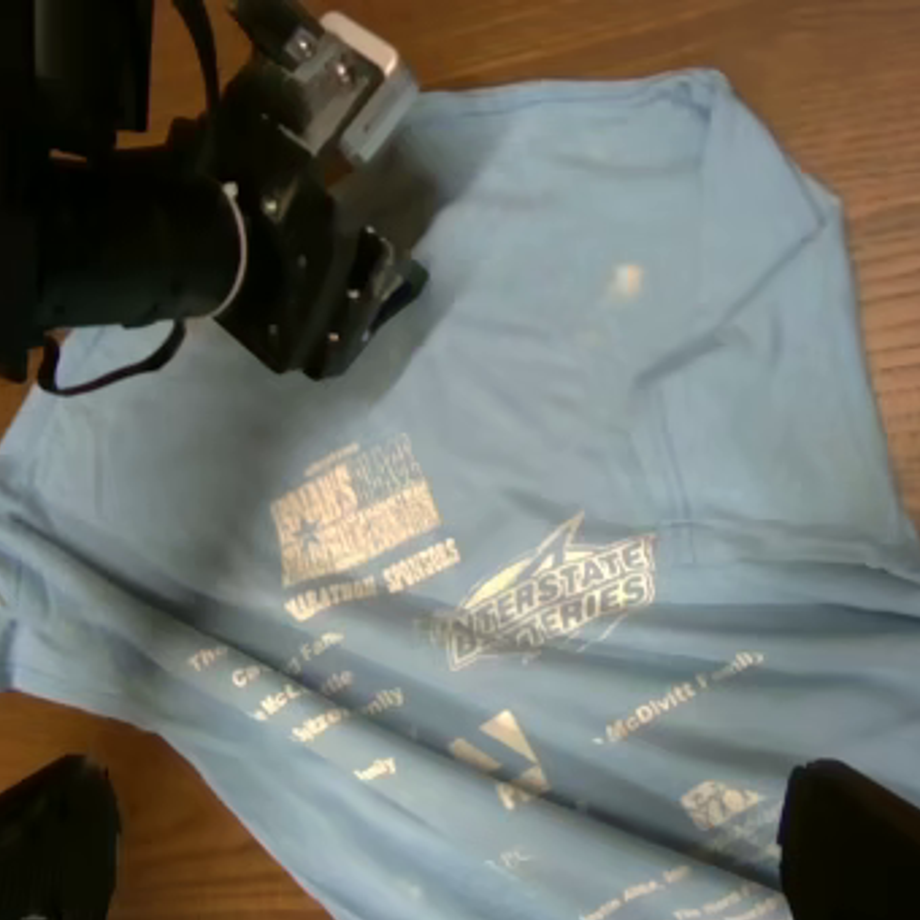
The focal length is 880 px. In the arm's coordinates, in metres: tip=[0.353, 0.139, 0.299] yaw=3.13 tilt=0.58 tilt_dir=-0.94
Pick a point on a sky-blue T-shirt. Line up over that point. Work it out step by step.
Sky-blue T-shirt: pixel (504, 585)
Spot straight below the gripper: (704, 582)
Gap right in the image ≈ -0.092 m
Gap up in the image ≈ -0.005 m
Image right, in the arm's axes = (cos(yaw), sin(yaw)) = (cos(3.13), sin(3.13)) = (-1.000, 0.012)
Image up, in the arm's axes = (-sin(yaw), cos(yaw)) = (-0.012, -1.000)
Move = gap right × image right + gap up × image up = -0.092 × (-1.000, 0.012) + (-0.005) × (-0.012, -1.000) = (0.092, 0.004) m
New position = tip + move = (0.353, 0.139) + (0.092, 0.004) = (0.445, 0.143) m
Distance to move = √(0.092² + 0.004²) = 0.092 m
Lined up before the move (within 0.02 m)? 0.092 ≥ 0.02, so no
